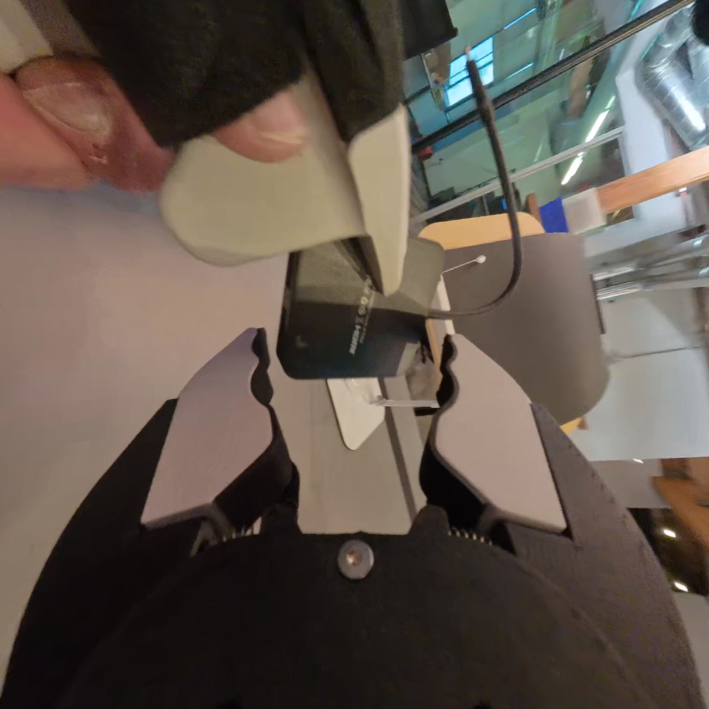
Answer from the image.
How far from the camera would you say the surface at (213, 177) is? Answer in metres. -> 0.065m
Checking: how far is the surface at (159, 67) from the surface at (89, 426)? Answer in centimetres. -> 21.2cm
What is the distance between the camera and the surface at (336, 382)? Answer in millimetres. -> 442mm
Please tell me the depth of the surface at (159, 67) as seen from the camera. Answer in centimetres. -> 4.7cm
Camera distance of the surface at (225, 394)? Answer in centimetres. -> 8.7cm
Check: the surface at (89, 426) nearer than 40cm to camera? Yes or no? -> yes
